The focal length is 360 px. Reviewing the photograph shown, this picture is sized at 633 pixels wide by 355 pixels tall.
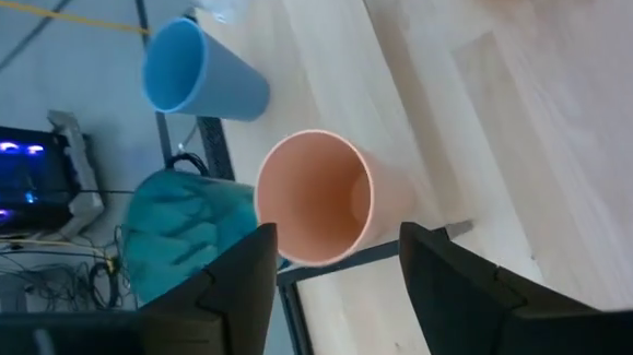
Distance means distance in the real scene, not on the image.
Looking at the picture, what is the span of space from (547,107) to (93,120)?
8.788 feet

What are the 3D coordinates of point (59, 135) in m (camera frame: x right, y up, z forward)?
(-1.776, 0.287, 2.379)

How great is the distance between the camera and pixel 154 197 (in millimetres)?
230

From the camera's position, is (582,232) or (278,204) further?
(582,232)

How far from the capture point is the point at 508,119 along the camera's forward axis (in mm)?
400

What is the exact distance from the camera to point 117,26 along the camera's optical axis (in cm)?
223.7

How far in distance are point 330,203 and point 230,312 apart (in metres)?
0.229

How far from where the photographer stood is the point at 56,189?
2220 millimetres

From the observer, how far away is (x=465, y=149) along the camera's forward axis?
0.420 meters

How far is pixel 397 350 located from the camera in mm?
439

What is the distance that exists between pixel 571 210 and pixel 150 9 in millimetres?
2438

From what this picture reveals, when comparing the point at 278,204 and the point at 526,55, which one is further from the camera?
the point at 526,55

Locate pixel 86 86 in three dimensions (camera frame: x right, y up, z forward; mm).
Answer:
(-1626, 642, 2445)

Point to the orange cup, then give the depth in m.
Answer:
[316,199], 0.261 m

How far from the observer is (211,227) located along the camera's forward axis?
206 millimetres

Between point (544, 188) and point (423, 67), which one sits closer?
point (544, 188)

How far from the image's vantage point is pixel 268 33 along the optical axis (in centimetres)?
38.7

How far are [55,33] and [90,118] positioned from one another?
958mm
